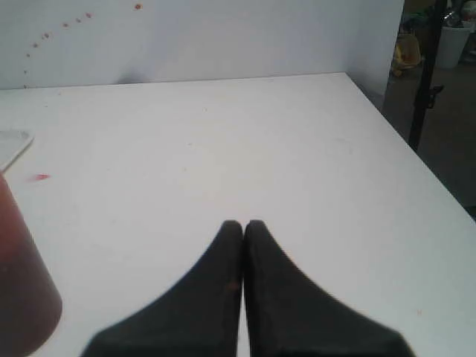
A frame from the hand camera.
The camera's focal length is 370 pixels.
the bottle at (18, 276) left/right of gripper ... left
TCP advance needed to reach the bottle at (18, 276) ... 4 in
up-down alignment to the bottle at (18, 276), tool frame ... down: 3 in
